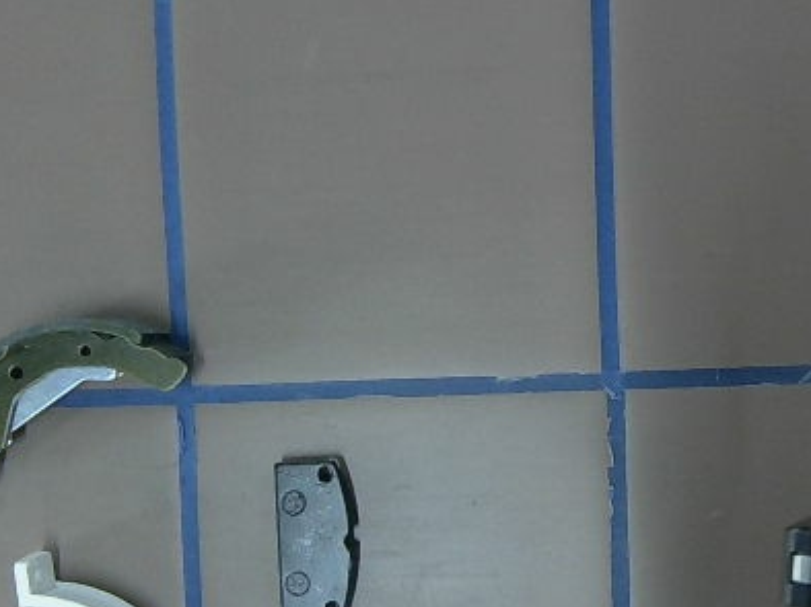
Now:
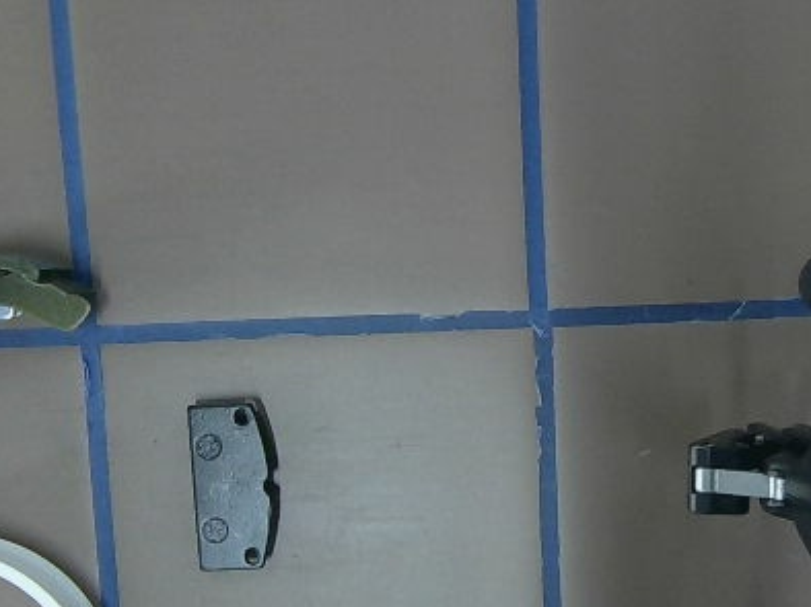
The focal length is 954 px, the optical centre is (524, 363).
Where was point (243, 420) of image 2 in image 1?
[327, 478]
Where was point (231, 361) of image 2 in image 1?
[316, 420]
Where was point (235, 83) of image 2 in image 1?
[325, 159]
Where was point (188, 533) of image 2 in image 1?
[271, 586]
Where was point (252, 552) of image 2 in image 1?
[331, 605]
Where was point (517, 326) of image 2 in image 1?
[590, 388]
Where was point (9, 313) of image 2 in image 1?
[111, 374]
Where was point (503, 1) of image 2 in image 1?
[578, 79]
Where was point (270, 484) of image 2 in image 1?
[351, 539]
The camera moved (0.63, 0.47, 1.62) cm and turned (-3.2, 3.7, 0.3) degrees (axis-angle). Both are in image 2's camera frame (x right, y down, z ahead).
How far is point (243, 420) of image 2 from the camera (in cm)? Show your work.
Same point in image 1: (327, 478)
Lens distortion: small
Corrected for the turn = (327, 478) rotated by (3.2, -3.7, -0.3) degrees = (263, 427)
Disparity in x = 263 - 243 = 20 px
Pixels from centre = 263 - 524 = -261 px
Depth = (focal length * move right - pixels from centre * move ahead) / disparity = (954 * 0.63 - (-261) * 1.62) / 20 = (601.02 - (-422.82)) / 20 = 1023.84 / 20 = 51.2 cm
